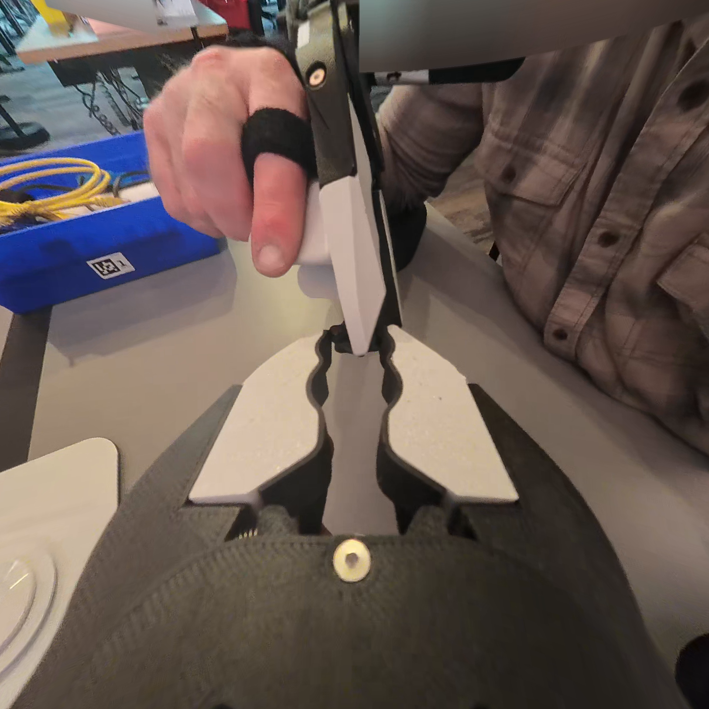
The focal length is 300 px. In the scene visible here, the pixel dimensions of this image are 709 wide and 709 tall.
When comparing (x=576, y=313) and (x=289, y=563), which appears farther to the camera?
(x=576, y=313)

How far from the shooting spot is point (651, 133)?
0.622 feet

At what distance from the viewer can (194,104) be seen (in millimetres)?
118

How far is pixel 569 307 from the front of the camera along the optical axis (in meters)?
0.284

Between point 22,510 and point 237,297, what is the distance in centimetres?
28.4

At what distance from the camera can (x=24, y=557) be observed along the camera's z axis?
234 millimetres

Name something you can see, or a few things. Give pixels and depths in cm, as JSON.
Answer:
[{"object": "table", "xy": [153, 383], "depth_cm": 32.6}]

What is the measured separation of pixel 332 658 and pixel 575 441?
0.317 metres

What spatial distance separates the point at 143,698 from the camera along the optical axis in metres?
0.037

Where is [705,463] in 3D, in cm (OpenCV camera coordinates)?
(30.8, 9.6, 26.1)

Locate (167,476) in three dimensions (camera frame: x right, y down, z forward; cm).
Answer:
(-4.1, 2.7, 6.6)

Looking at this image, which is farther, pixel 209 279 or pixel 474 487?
pixel 209 279

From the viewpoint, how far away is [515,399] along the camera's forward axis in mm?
301

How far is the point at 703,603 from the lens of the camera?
0.692ft

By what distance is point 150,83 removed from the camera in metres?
1.279

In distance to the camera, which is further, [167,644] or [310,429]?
[310,429]

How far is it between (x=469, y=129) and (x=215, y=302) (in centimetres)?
35.9

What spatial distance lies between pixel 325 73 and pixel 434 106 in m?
0.264
